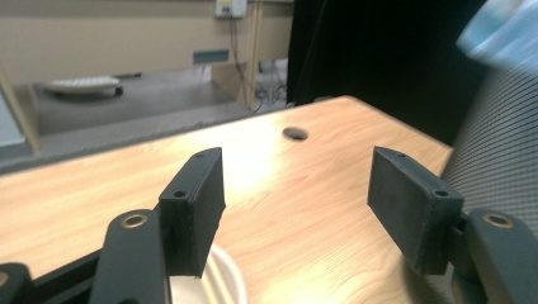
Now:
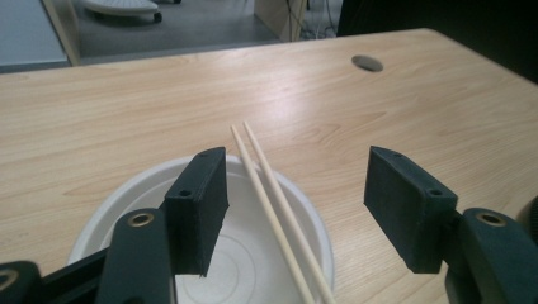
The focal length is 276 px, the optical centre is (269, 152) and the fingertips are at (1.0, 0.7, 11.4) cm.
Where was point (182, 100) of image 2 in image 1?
[139, 186]
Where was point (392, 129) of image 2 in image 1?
[312, 189]
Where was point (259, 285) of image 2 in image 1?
out of view
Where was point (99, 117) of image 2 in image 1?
[66, 210]
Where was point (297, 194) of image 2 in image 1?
[225, 259]
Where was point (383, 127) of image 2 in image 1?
[305, 188]
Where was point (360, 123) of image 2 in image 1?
[287, 187]
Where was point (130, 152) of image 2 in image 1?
[94, 238]
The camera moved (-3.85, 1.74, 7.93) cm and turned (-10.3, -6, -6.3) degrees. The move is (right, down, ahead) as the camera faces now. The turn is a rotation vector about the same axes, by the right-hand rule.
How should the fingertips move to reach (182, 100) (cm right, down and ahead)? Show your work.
Match in image 1: (139, 186)
Lens distortion: small
Without the rotation = (139, 186) rotated by (10.3, 6, 6.3) degrees = (173, 124)
Parallax in y = 124 − 100 = 24 px
Pixels from centre = 124 − 152 = -28 px
Depth = (focal length × move down − pixels from centre × move ahead) / parallax = (276 × 1.74 − (-28) × 7.93) / 24 = (480.24 − (-222.04)) / 24 = 702.28 / 24 = 29.3 cm
Right of the camera = (x − centre x) × depth / focal length = (182 − 269) × 29.3 / 276 = -9.2 cm
Down from the camera = (y − centre y) × depth / focal length = (100 − 152) × 29.3 / 276 = -5.5 cm
Offset = (right, down, depth) − fingertips = (-9.2, -5.5, 29.3) − (1.0, 0.7, 11.4) = (-10.2, -6.2, 17.9) cm
Between the fingers? no
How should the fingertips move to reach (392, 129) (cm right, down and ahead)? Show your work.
Match in image 1: (312, 189)
Lens distortion: small
Without the rotation = (312, 189) rotated by (10.3, 6, 6.3) degrees = (340, 146)
Parallax in x = 340 − 392 = -52 px
Pixels from centre = 340 − 269 = 71 px
Depth = (focal length × move right − pixels from centre × move ahead) / parallax = (276 × (-3.85) − 71 × 7.93) / (-52) = (-1062.6 − 563.03) / (-52) = -1625.63 / (-52) = 31.3 cm
Right of the camera = (x − centre x) × depth / focal length = (392 − 269) × 31.3 / 276 = 13.9 cm
Down from the camera = (y − centre y) × depth / focal length = (129 − 152) × 31.3 / 276 = -2.6 cm
Offset = (right, down, depth) − fingertips = (13.9, -2.6, 31.3) − (1.0, 0.7, 11.4) = (12.9, -3.3, 19.9) cm
Between the fingers? no
